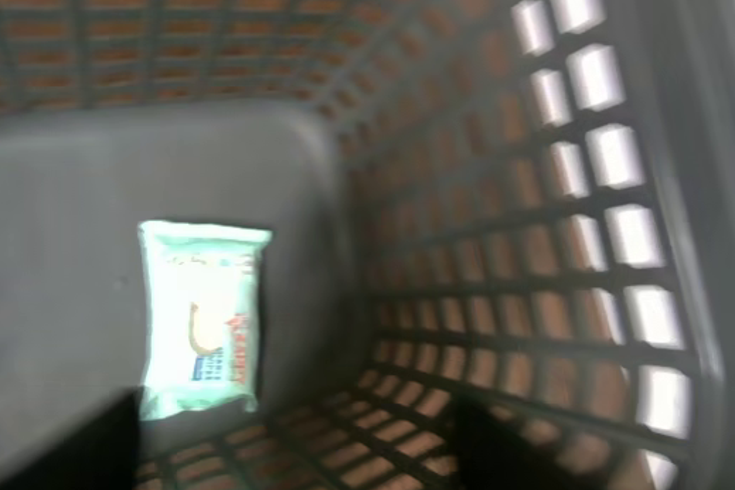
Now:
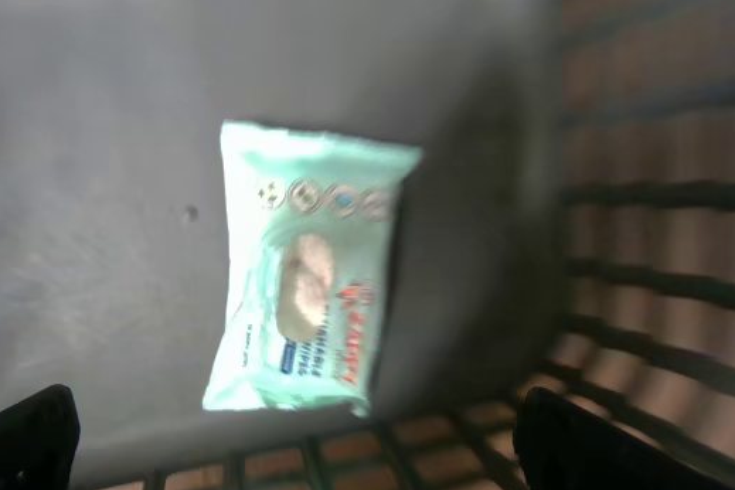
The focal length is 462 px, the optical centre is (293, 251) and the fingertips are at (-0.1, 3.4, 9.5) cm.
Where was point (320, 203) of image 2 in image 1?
[211, 264]
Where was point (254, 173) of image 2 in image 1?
[166, 248]
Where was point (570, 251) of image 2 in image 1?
[372, 289]
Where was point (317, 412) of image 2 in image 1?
[220, 412]
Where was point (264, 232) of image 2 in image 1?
[174, 285]
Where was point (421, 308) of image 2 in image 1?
[285, 333]
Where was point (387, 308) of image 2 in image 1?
[261, 333]
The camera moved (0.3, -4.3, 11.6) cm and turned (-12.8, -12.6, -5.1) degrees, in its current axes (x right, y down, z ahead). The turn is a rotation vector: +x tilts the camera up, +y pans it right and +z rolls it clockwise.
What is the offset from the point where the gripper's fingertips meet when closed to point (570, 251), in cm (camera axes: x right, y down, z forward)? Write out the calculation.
In image 1: (372, 289)
Lens distortion: small
Corrected for the turn = (372, 289) rotated by (12.8, 12.6, 5.1) degrees = (484, 196)
Parallax in x = 484 - 570 = -86 px
Pixels from centre = 484 - 293 = 191 px
Depth = (focal length * move right - pixels from centre * move ahead) / parallax = (462 * 0.3 - 191 * 11.6) / (-86) = (138.6 - 2215.6) / (-86) = -2077 / (-86) = 24.2 cm
Right of the camera = (x - centre x) * depth / focal length = (570 - 293) * 24.2 / 462 = 14.5 cm
Down from the camera = (y - centre y) * depth / focal length = (251 - 251) * 24.2 / 462 = 0.0 cm
Offset = (right, down, depth) - fingertips = (14.5, 0.0, 24.2) - (-0.1, 3.4, 9.5) = (14.6, -3.4, 14.7) cm
Between the fingers? no
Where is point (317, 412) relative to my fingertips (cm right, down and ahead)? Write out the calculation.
In image 1: (220, 412)
Lens distortion: small
Corrected for the turn = (220, 412) rotated by (12.8, 12.6, 5.1) degrees = (315, 299)
Parallax in y = 299 - 412 = -113 px
Pixels from centre = 299 - 251 = 48 px
Depth = (focal length * move down - pixels from centre * move ahead) / parallax = (462 * (-4.3) - 48 * 11.6) / (-113) = (-1986.6 - 556.8) / (-113) = -2543.4 / (-113) = 22.5 cm
Right of the camera = (x - centre x) * depth / focal length = (317 - 293) * 22.5 / 462 = 1.2 cm
Down from the camera = (y - centre y) * depth / focal length = (412 - 251) * 22.5 / 462 = 7.8 cm
Offset = (right, down, depth) - fingertips = (1.2, 7.8, 22.5) - (-0.1, 3.4, 9.5) = (1.3, 4.4, 13.0) cm
Between the fingers? no
